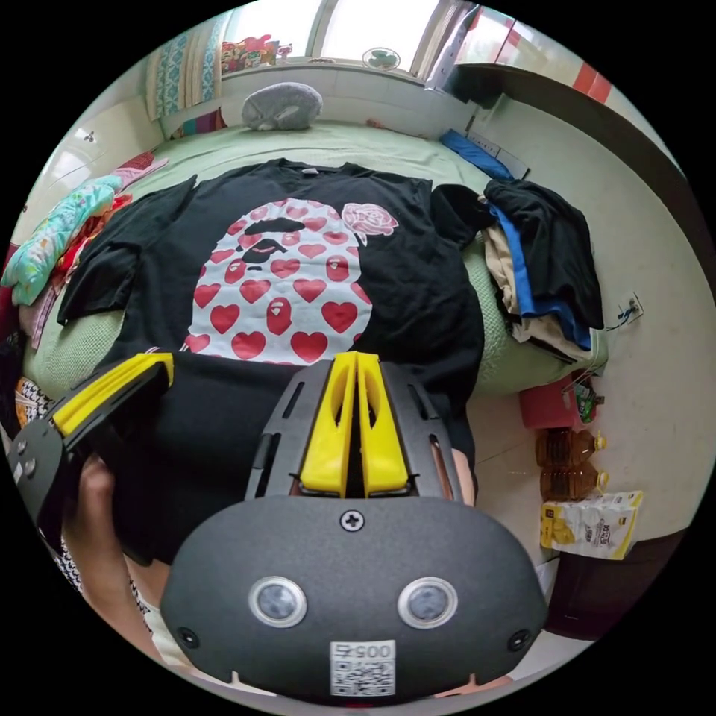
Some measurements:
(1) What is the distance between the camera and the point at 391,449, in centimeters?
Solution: Close to 6.8cm.
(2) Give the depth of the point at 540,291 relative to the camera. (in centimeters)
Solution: Estimated at 17.0cm.
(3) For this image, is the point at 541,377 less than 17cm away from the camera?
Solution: no
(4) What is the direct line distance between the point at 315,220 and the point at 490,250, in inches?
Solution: About 11.0in, straight-line.
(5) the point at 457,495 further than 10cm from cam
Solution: no
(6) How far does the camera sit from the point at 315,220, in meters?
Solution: Somewhere near 0.259m.
